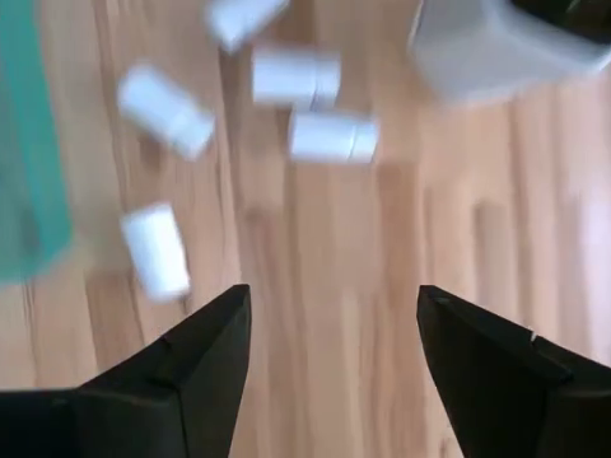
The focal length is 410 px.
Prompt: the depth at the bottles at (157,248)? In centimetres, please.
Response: 32.1cm from the camera.

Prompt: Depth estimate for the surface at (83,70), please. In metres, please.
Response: 0.337m from the camera.

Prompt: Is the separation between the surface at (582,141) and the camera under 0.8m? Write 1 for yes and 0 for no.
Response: 1

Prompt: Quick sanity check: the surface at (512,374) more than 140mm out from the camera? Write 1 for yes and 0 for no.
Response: 0

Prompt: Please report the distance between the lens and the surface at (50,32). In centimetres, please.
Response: Around 33.2cm.

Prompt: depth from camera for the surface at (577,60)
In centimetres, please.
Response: It's 25.2cm away.

